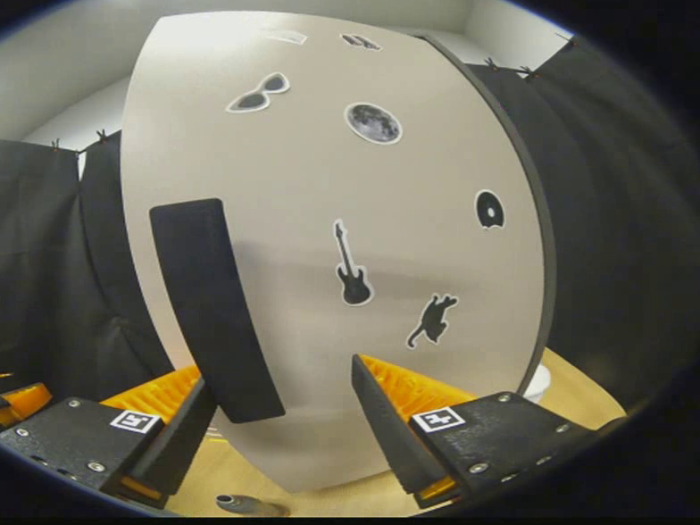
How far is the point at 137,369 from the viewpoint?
91.5 centimetres

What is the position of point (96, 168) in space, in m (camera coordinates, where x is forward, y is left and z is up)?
(0.847, 1.043, 0.492)

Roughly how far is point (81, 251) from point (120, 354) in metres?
0.532

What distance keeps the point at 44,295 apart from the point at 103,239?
44.7 centimetres

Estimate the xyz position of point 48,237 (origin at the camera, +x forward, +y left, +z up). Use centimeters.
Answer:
(74.7, 125.8, 14.4)

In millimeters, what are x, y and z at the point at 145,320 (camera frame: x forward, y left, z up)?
(934, 791, -260)

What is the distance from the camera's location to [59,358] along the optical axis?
75.9 centimetres

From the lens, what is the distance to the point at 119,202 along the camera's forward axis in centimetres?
89.1

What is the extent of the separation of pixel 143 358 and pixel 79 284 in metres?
0.458

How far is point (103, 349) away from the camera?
856mm

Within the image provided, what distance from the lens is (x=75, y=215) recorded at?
2.656 ft

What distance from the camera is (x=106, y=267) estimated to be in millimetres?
867

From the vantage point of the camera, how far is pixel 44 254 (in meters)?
0.736

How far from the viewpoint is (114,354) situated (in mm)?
877

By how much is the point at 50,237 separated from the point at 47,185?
29.3cm

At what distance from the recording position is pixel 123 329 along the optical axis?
2.931 ft
